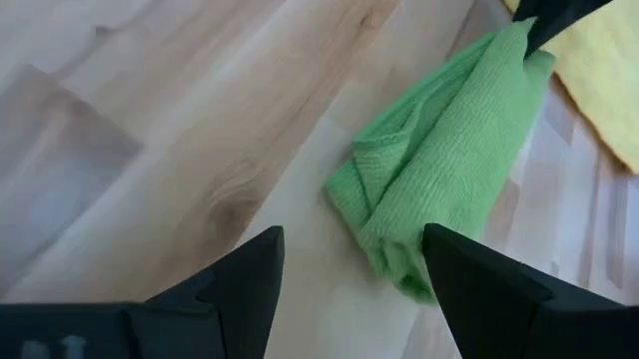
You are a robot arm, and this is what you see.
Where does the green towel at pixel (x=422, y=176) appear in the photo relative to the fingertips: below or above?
The green towel at pixel (x=422, y=176) appears above the fingertips in the photo.

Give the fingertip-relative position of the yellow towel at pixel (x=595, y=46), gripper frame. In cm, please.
25.0 centimeters right, 7.3 centimeters up and 23.6 centimeters forward from the fingertips.

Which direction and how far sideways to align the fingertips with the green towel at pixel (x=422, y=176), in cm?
3.0 centimeters right or so.

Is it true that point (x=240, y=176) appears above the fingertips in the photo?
Yes.

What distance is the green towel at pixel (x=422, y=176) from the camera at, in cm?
The green towel at pixel (x=422, y=176) sits about 12.8 centimeters away.

